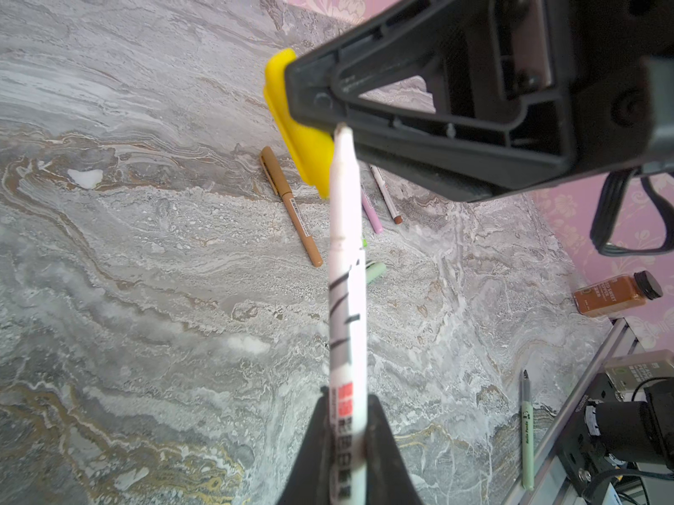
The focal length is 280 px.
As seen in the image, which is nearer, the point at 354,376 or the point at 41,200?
the point at 354,376

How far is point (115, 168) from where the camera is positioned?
248 millimetres

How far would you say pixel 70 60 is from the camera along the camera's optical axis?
0.270m

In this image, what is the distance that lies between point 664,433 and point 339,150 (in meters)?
0.475

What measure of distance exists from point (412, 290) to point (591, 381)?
346 mm

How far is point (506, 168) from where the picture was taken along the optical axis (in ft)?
0.264

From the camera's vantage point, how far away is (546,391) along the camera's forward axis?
370 millimetres

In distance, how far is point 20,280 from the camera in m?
0.195

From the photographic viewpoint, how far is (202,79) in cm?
32.9

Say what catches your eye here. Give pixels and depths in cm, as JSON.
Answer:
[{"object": "yellow pen cap", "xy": [295, 131], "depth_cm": 8.9}, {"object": "brown spice bottle", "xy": [614, 295], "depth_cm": 45.1}, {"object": "tan pen", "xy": [290, 205], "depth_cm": 29.8}, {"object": "thin white pen", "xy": [386, 196], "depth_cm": 37.7}]

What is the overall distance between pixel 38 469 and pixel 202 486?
8.6 centimetres

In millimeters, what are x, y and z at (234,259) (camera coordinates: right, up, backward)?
(-91, -6, -261)

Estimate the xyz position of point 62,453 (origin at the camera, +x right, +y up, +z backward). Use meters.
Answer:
(-0.156, -0.108, -0.172)

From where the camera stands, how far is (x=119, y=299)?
0.700 ft

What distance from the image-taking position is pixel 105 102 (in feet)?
0.879

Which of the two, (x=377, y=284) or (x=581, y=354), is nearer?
(x=377, y=284)

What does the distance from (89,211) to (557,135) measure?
292mm

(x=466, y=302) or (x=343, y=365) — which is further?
(x=466, y=302)
